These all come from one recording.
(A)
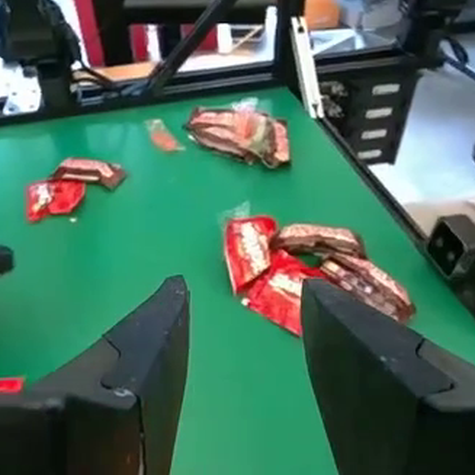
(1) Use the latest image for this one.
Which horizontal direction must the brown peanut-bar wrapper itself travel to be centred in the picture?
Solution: Right
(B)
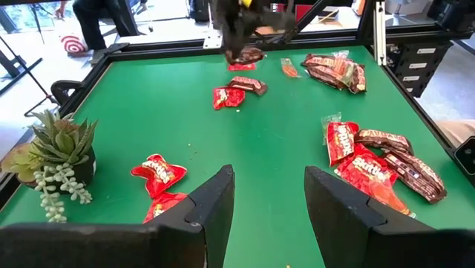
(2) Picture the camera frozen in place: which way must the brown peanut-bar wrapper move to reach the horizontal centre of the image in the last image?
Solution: Left
